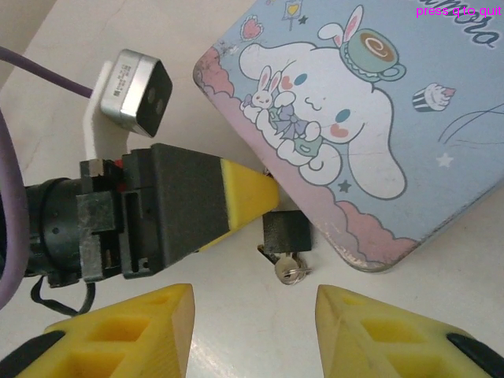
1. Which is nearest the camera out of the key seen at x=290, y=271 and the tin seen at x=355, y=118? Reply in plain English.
The tin is closer to the camera.
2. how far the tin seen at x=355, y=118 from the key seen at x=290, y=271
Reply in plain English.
~11.2 centimetres
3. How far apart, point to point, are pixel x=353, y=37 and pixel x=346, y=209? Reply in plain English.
It comes to 9.2 centimetres.
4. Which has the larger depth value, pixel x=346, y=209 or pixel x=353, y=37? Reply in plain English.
Pixel x=353, y=37, I'd say.
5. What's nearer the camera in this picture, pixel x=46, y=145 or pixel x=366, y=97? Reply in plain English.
Pixel x=366, y=97 sits closer.
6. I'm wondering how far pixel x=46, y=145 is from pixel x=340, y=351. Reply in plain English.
Somewhere around 45.0 centimetres.
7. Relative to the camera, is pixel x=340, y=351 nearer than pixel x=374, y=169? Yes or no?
yes
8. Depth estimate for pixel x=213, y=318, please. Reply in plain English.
Estimated at 23.1 centimetres.
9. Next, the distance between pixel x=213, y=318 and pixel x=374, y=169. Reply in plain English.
That's roughly 16.3 centimetres.
